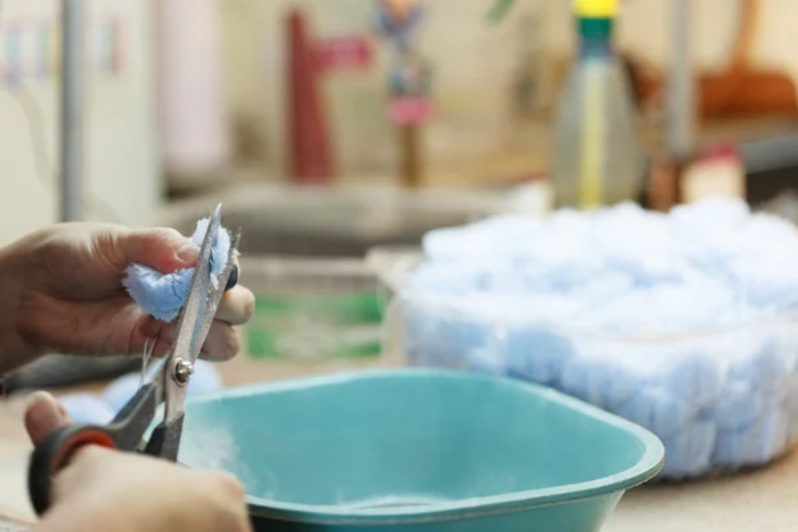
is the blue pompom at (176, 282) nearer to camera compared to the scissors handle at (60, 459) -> nope
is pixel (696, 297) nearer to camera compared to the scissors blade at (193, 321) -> nope
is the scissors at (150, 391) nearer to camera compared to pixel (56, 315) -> yep
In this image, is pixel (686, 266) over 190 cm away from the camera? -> nope
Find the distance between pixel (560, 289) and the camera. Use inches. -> 48.1 in
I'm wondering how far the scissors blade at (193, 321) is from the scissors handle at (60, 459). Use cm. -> 13.6 cm
